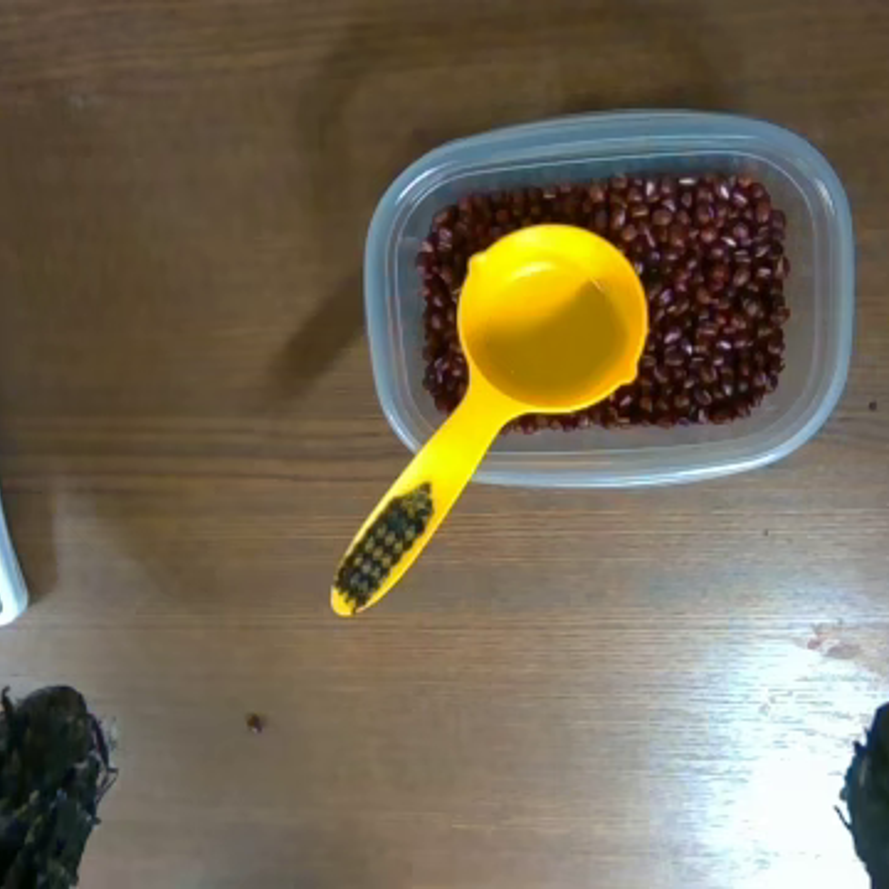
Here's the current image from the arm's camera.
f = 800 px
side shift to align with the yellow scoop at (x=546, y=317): right 2.0 cm
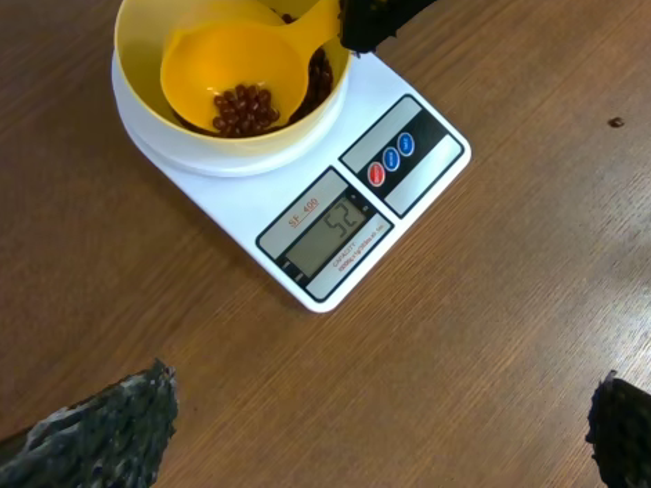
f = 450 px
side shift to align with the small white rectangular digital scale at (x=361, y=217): left 1.8 cm
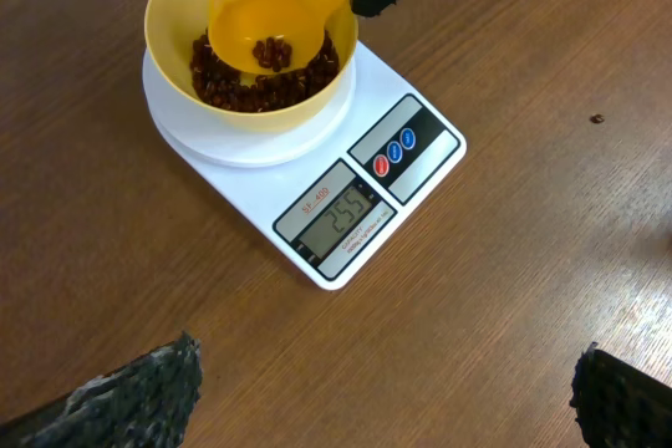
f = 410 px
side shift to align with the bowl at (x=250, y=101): left 9.1 cm
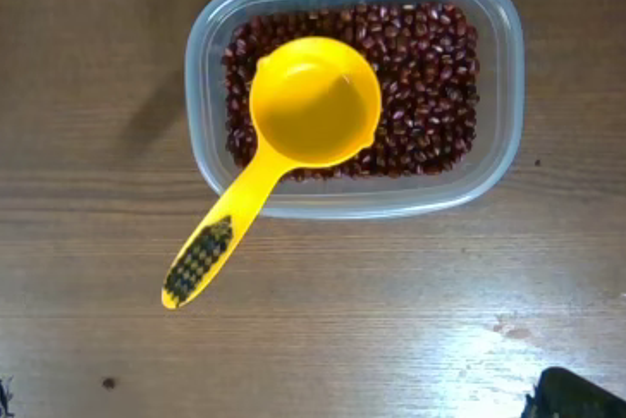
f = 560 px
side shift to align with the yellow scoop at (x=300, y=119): right 1.4 cm
